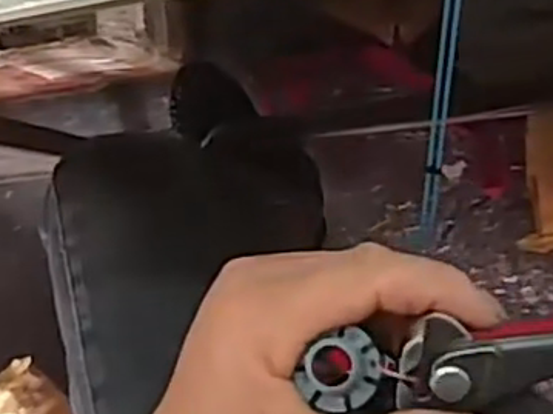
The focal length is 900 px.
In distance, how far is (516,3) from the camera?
0.957 m

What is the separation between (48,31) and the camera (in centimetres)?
93.9

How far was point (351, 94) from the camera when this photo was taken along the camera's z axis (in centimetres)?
104.8

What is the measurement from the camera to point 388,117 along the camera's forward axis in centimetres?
104.8

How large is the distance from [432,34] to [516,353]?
0.803 metres

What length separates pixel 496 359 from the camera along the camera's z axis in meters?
0.248

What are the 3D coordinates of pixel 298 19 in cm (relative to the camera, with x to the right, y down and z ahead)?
(2.5, -21.9, 102.8)

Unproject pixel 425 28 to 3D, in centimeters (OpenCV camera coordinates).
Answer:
(16.8, -20.2, 100.4)

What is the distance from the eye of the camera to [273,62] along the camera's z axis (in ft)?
3.433

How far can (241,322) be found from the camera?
0.822 feet

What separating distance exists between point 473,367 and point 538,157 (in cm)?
73.5

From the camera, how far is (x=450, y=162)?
1.002 meters

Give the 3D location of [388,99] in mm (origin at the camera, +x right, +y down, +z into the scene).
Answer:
(131, -127, 1042)

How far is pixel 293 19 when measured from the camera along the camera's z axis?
3.372ft
